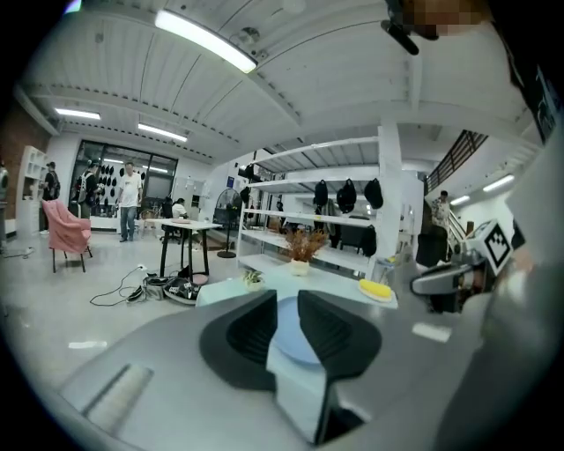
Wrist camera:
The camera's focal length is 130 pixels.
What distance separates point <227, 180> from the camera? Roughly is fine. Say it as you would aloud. Four hundred seventy-two centimetres.
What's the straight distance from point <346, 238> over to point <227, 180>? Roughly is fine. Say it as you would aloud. Four hundred sixty-three centimetres.
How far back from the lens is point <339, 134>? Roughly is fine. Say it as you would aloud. Two hundred eighty centimetres.
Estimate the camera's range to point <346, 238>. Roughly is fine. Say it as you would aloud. One hundred eighty-three centimetres.
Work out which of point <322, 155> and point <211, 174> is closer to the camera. Point <322, 155>.
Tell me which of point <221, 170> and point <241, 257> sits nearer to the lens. Point <241, 257>.
